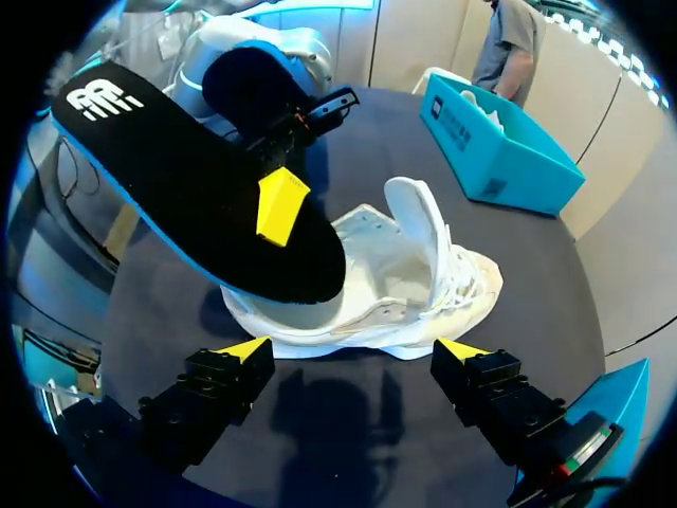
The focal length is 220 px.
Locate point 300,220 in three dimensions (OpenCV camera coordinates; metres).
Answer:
(-0.034, -0.026, 0.141)

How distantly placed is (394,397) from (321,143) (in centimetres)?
44.2

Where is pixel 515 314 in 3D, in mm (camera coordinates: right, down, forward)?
(232, 78, 252)

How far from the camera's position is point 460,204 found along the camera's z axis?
34.5cm

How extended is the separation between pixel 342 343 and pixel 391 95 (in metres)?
0.77

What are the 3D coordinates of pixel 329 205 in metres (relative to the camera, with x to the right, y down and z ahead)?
(-0.036, -0.079, 0.317)

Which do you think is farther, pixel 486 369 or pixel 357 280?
pixel 357 280

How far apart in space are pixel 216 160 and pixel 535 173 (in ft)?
1.47

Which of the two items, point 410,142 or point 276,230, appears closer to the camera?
point 276,230

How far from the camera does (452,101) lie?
347 millimetres

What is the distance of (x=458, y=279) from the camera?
0.17 m

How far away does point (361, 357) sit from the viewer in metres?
0.22

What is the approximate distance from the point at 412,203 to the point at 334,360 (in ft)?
0.57

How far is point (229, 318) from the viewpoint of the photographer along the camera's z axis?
22.6 cm

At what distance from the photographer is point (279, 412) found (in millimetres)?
182

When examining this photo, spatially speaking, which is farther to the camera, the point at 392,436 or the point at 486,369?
the point at 392,436

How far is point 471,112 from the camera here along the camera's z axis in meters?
0.29

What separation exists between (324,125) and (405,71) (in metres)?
1.90

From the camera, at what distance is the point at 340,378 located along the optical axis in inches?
8.15

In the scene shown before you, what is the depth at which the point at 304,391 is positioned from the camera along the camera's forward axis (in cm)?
19.7

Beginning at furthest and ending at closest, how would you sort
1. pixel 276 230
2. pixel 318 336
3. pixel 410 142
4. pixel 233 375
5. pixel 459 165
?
1. pixel 410 142
2. pixel 459 165
3. pixel 318 336
4. pixel 276 230
5. pixel 233 375

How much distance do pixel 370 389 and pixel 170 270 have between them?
12.27 inches

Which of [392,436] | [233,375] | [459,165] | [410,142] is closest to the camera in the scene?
[233,375]
